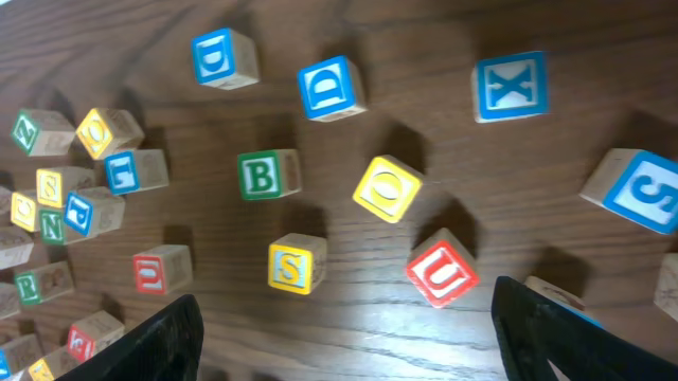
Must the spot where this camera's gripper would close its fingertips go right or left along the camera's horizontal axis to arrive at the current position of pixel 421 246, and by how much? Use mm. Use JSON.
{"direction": "right", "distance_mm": 54}

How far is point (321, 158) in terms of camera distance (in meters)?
0.238

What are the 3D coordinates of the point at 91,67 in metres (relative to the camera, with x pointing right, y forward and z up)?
(-0.212, 0.296, 0.106)

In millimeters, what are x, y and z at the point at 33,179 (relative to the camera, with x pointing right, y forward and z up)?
(-302, 340, 9)

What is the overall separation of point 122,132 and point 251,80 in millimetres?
116

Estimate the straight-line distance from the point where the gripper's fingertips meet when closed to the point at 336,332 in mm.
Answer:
171

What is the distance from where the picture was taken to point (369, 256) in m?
0.235

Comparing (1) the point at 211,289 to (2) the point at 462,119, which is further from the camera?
(1) the point at 211,289

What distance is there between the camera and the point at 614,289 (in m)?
0.191

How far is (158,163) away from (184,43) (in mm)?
96

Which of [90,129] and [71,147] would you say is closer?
[90,129]

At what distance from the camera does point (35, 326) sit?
368 millimetres

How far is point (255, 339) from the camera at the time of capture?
0.274 meters

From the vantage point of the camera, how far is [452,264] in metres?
0.188

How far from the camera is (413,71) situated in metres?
0.211

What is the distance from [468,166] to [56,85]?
36.3 centimetres

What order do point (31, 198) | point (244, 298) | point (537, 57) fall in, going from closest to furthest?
point (537, 57) < point (244, 298) < point (31, 198)

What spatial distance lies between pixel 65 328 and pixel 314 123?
0.346 meters

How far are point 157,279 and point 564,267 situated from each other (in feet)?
0.908

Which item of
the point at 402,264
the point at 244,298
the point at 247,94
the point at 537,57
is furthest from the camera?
the point at 244,298

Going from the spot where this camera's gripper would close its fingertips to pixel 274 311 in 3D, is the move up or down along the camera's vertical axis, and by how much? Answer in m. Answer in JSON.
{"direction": "down", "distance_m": 0.060}

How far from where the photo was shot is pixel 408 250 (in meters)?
0.226

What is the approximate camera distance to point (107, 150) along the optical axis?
266mm

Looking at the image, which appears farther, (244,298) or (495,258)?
(244,298)

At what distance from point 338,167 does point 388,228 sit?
0.052m

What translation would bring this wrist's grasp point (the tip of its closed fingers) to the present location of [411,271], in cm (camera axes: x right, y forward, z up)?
(4.4, 10.1, -1.2)

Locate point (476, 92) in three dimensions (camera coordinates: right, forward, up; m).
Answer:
(0.073, 0.177, 0.050)
